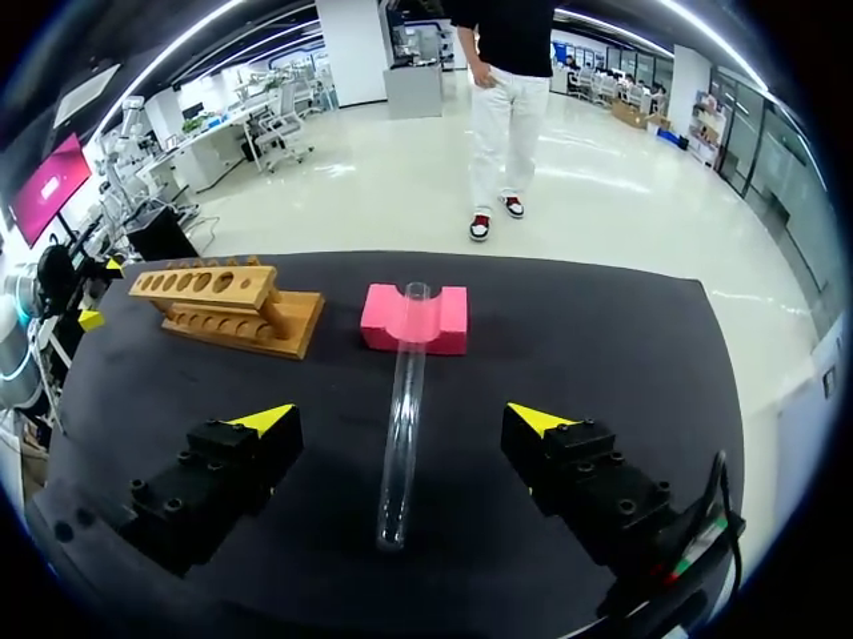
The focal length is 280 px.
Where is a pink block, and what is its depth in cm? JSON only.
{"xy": [440, 322], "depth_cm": 20.4}
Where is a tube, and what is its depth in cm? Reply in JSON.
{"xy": [401, 449], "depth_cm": 18.6}
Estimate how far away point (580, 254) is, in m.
1.330
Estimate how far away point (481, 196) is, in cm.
146.3
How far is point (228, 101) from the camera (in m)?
3.655
